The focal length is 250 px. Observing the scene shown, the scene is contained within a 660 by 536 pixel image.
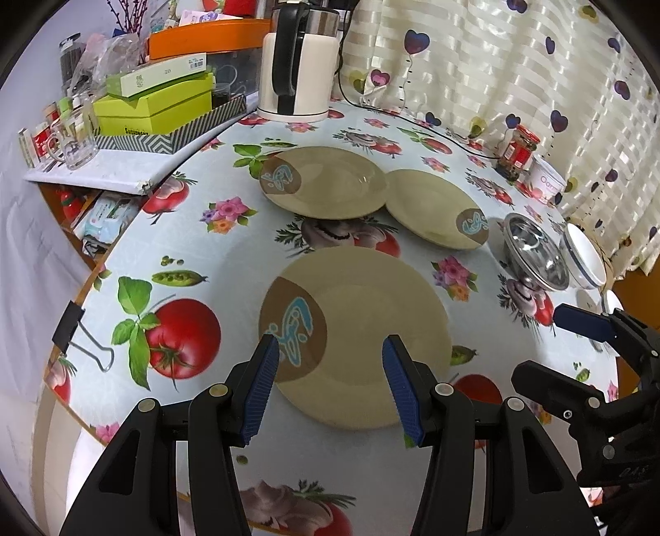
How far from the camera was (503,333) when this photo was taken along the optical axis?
0.21m

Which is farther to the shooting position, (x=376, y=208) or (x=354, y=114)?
(x=354, y=114)

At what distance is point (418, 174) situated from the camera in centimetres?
31.8

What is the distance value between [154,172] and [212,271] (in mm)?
219

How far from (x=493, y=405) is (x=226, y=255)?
0.721ft

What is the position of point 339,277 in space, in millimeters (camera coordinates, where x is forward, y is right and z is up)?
(211, 10, -1)

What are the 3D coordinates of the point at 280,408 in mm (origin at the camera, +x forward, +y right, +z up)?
(150, -31, -88)

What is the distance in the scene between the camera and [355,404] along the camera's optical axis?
6.03 inches

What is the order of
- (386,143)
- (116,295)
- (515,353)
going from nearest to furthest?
(116,295)
(515,353)
(386,143)

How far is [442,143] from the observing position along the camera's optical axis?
47.8cm

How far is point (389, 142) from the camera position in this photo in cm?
40.5

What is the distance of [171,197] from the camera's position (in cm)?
24.8

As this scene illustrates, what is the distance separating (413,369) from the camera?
0.09m

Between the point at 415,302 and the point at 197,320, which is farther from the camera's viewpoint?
the point at 415,302

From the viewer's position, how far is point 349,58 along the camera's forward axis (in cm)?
41.4

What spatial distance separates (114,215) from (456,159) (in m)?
0.84

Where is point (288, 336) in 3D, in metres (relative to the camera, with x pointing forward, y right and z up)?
(0.174, -0.028, -0.042)

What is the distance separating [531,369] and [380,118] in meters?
0.58

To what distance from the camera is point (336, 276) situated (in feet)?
0.69

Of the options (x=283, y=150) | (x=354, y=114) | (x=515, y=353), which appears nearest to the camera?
(x=515, y=353)

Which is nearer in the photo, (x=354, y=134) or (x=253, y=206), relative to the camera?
(x=253, y=206)

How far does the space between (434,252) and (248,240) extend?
191mm

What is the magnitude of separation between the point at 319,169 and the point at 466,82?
1.615ft
